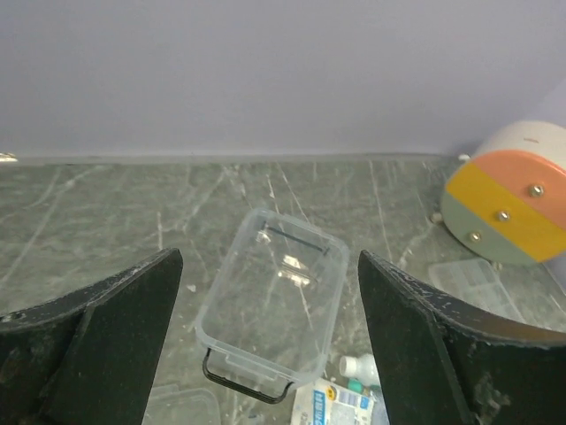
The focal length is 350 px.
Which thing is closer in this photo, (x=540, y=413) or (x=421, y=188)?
(x=540, y=413)

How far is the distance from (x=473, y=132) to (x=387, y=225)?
15.76 inches

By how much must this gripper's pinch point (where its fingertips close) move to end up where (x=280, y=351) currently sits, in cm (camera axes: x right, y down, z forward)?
(-0.3, 19.1, 38.0)

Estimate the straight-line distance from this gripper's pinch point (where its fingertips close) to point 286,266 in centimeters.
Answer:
47.5

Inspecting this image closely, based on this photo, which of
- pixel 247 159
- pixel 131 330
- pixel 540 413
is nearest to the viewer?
pixel 540 413

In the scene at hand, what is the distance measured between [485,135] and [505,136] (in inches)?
11.81

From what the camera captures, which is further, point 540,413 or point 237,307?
point 237,307

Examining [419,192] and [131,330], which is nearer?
[131,330]

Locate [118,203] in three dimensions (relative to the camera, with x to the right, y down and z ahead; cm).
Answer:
(-28.9, -2.0, 61.0)

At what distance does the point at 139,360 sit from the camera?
0.104 meters

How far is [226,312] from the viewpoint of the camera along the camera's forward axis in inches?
21.48

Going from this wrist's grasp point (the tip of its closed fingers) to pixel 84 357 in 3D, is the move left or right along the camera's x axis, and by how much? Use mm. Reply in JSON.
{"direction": "left", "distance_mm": 45}

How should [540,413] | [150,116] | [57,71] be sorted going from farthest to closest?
[150,116] > [57,71] > [540,413]

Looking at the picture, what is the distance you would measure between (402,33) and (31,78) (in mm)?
612

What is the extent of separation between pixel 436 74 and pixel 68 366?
0.799 m

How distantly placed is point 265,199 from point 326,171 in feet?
0.581

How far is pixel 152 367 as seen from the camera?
11.6cm

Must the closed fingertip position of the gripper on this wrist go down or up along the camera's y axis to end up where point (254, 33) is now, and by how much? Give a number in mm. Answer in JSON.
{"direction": "up", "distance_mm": 307}

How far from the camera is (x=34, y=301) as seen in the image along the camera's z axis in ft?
1.587

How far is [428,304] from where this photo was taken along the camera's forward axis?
3.42 inches

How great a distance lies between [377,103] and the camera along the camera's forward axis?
0.736m

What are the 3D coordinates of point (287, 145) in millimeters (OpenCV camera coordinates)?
(13, -154, 776)

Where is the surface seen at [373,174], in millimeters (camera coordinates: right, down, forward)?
(217, -94, 822)

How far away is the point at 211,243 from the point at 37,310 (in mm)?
533

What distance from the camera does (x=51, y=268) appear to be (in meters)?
0.516

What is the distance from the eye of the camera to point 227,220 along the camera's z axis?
0.646 meters

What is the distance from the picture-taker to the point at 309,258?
61.3 centimetres
